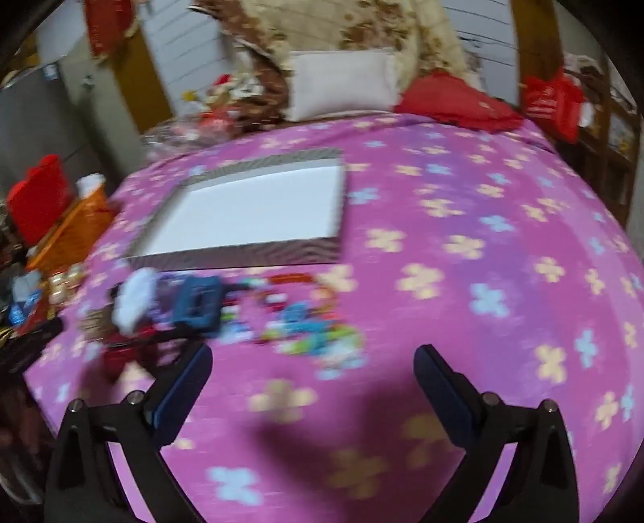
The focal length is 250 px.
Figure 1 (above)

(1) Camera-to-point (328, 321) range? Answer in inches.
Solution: about 8.1 in
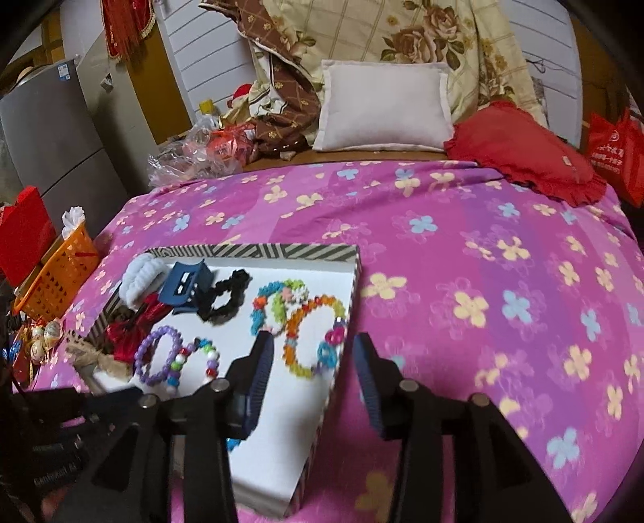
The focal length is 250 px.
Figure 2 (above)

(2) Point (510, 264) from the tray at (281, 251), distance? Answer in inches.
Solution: about 10.2 in
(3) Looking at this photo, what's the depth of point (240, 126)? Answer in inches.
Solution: about 29.0 in
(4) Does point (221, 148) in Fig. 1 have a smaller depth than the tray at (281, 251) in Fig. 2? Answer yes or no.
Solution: no
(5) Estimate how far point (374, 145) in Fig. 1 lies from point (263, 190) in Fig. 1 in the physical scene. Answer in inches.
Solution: about 9.9 in
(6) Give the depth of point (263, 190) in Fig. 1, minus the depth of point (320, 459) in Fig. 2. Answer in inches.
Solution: 9.9 in
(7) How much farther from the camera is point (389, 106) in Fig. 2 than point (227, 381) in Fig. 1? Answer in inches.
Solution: 13.8 in
